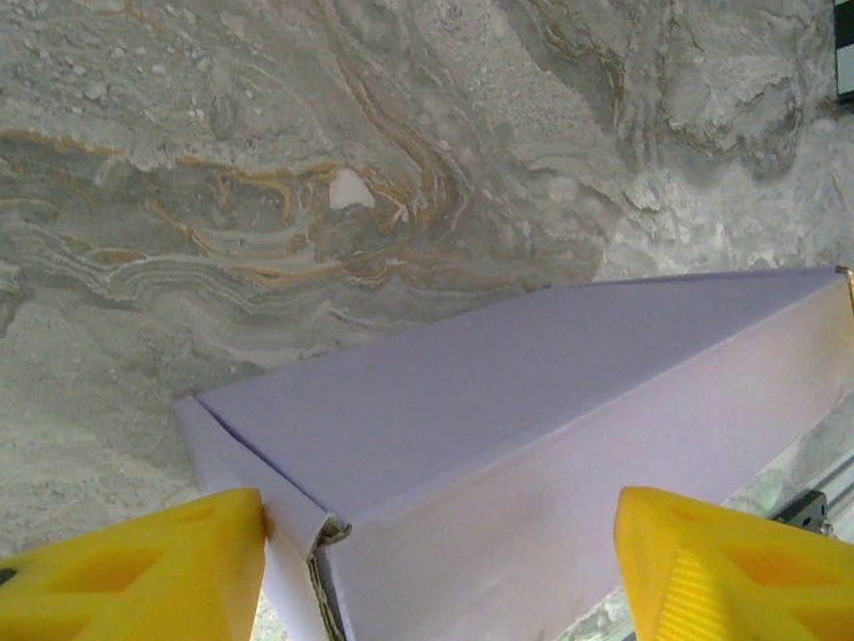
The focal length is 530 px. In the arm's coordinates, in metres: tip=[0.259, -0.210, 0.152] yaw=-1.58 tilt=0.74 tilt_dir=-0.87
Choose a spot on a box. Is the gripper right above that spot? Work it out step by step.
Box: pixel (441, 468)
Where the gripper would land: (440, 518)
Error right in the image: about 0.000 m
Error up in the image: about 0.009 m
Image right, in the arm's axes = (cos(yaw), sin(yaw)) = (cos(-1.58), sin(-1.58)) = (-0.009, -1.000)
Image up, in the arm's axes = (-sin(yaw), cos(yaw)) = (1.000, -0.009)
Move = error right * image right + error up * image up = 0.000 * (-0.009, -1.000) + 0.009 * (1.000, -0.009) = (0.009, 0.000) m
Goal = tip + move = (0.259, -0.210) + (0.009, 0.000) = (0.268, -0.210) m
Length of the move = sqrt(0.009^2 + 0.000^2) = 0.009 m
Lined up (within 0.02 m)? 0.009 < 0.02, so yes
